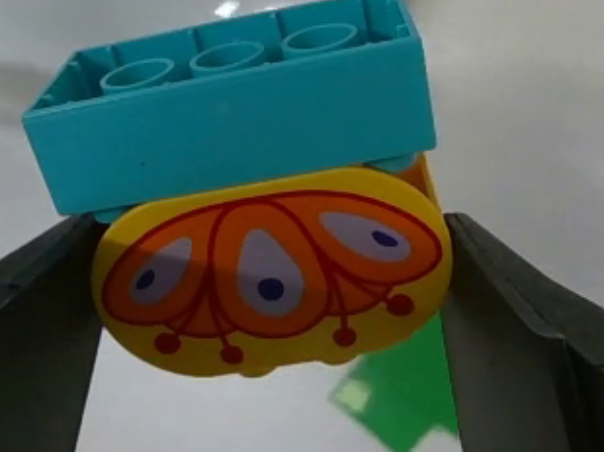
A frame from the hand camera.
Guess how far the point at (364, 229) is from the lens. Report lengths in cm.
About 12.7 cm.
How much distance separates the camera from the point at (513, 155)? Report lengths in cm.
About 26.7 cm.
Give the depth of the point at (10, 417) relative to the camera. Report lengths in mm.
About 102 mm.
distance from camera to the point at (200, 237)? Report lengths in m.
About 0.128 m.
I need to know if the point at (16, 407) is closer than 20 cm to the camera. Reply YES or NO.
YES.
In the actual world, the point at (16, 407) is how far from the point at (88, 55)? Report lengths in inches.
About 2.6 in.
